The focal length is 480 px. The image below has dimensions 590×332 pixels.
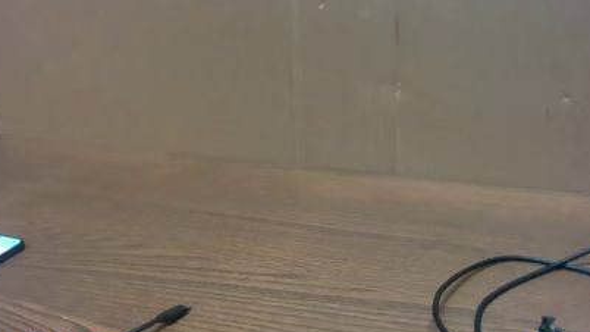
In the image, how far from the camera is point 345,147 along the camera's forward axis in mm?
670

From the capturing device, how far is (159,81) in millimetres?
767

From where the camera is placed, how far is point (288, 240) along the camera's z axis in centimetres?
51.1

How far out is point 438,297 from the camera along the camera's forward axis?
0.395 metres

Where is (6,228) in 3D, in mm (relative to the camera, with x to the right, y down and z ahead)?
(-358, 78, 591)

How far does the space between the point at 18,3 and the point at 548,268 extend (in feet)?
2.946

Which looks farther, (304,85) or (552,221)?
(304,85)

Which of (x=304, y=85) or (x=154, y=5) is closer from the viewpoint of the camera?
(x=304, y=85)

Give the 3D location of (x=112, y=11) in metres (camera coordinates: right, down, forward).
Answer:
(-0.284, -0.241, 0.757)

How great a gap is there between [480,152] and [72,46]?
0.673 meters

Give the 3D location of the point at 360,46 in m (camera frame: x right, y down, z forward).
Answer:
(0.084, -0.152, 0.614)

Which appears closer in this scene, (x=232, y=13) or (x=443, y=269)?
(x=443, y=269)

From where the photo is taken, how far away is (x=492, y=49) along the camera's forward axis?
1.810 ft

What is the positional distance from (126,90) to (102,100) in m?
0.065

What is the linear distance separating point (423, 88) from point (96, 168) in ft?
1.692

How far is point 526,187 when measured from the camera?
585 mm

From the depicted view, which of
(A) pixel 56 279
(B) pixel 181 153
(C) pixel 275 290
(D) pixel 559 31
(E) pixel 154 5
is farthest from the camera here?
(B) pixel 181 153

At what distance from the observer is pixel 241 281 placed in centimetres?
44.6

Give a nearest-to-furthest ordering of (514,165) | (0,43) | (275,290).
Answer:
1. (275,290)
2. (514,165)
3. (0,43)

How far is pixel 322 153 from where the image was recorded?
68.9 cm

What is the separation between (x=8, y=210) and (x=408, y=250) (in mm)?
526

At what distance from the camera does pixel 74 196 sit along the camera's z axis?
0.669 meters

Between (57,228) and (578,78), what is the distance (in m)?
0.630
